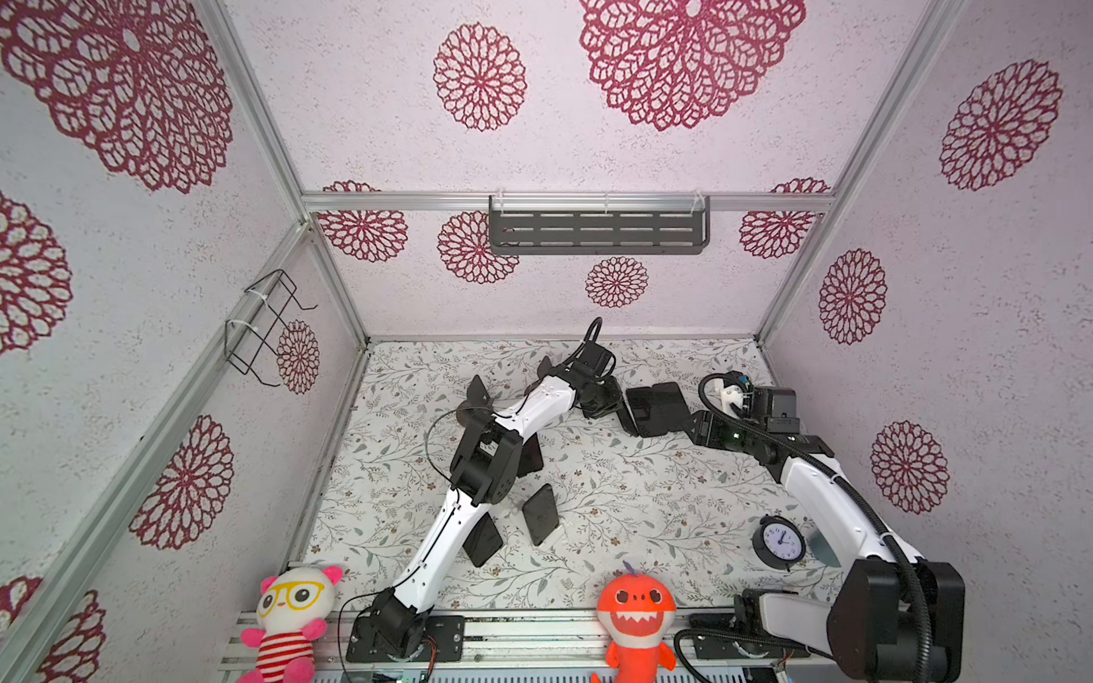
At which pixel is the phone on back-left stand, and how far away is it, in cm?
(663, 402), 111.8 cm
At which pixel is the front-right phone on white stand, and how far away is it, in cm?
(541, 516), 92.4 cm
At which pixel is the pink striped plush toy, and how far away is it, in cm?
(292, 607), 72.2 cm
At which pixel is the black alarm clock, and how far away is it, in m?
(776, 540), 0.840 m
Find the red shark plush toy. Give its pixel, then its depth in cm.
(637, 613), 70.4 cm
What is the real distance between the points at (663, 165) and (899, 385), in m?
0.643
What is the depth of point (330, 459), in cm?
101.3
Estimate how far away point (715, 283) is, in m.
1.155
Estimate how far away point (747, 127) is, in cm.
84.8
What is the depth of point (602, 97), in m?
0.806
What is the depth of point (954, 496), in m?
0.706
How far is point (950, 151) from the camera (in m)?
0.706
